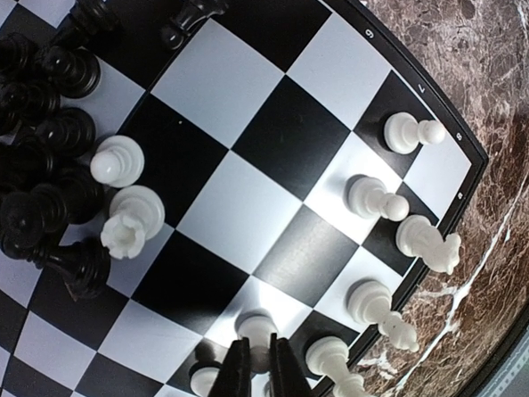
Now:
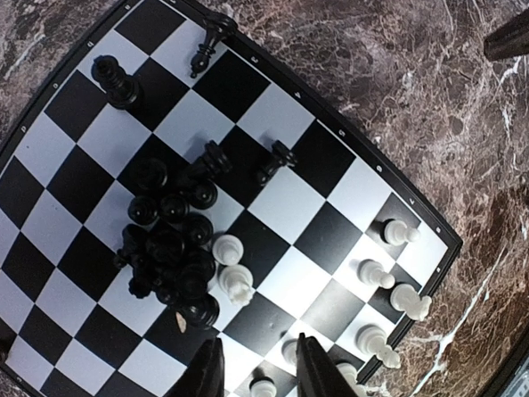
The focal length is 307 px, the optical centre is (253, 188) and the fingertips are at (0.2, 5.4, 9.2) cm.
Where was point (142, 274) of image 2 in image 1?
out of view
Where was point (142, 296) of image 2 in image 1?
out of view
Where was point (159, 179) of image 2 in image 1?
[14, 60]
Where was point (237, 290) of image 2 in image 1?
[118, 228]
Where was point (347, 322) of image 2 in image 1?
[332, 276]
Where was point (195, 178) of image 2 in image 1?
[58, 45]
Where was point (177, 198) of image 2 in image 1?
[39, 85]
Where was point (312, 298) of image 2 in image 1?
[271, 239]
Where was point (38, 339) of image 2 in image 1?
out of view
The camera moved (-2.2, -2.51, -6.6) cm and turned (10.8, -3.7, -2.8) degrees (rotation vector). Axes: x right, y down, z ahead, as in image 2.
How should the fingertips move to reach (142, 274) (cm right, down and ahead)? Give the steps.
Same point in image 1: out of view, so can't triangulate
Estimated depth: about 13.2 cm
Right of the camera: about -5.1 cm
Down from the camera: about 4.0 cm
Offset = (right, down, depth) - fingertips = (-5.1, 4.0, 13.2) - (0.2, 5.4, 9.2) = (-5.3, -1.4, 4.0) cm
Between the fingers? no
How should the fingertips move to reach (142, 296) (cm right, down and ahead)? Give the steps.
Same point in image 1: out of view, so can't triangulate
Estimated depth: about 12.7 cm
Right of the camera: about -5.0 cm
Down from the camera: about 4.9 cm
Offset = (right, down, depth) - fingertips = (-5.0, 4.9, 12.7) - (0.2, 5.4, 9.2) = (-5.2, -0.5, 3.5) cm
Between the fingers? no
